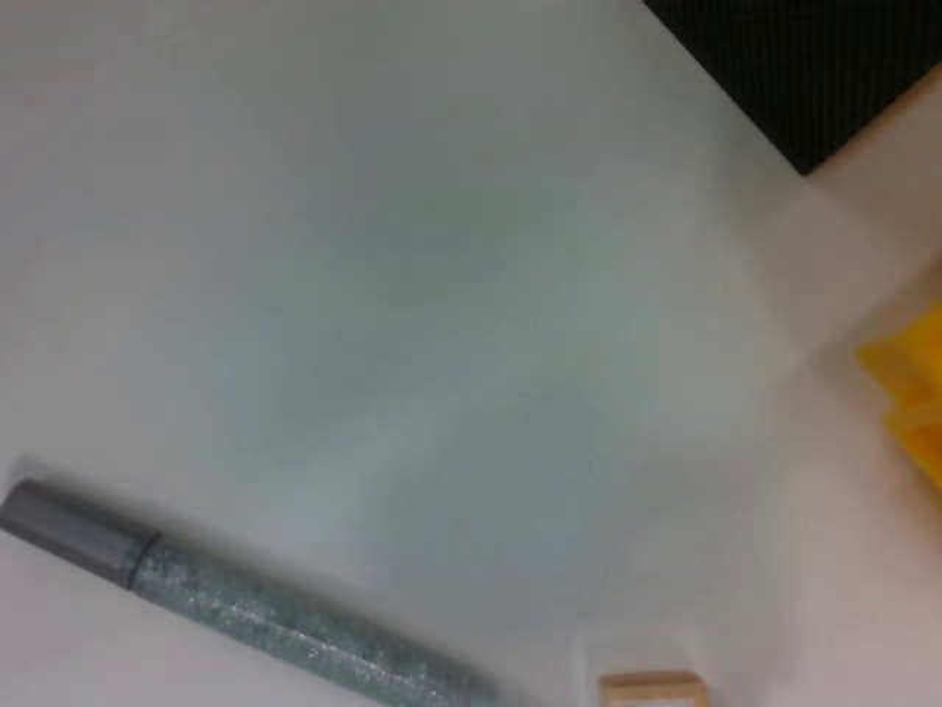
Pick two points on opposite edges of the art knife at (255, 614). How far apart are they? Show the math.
Real span: about 1.5 cm
Opposite edges: (243, 643), (272, 577)
Span in pixels = sqrt((272 - 243)^2 + (643 - 577)^2) = 72 px
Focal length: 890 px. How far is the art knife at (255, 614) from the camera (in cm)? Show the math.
Distance = focal length * real span / span in pixels = 890 * 1.5 / 72 = 18.5 cm
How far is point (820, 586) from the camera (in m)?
0.201
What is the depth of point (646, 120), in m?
0.213
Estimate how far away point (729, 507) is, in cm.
20.3
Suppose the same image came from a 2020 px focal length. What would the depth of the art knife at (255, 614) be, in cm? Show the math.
Distance = focal length * real span / span in pixels = 2020 * 1.5 / 72 = 42.1 cm
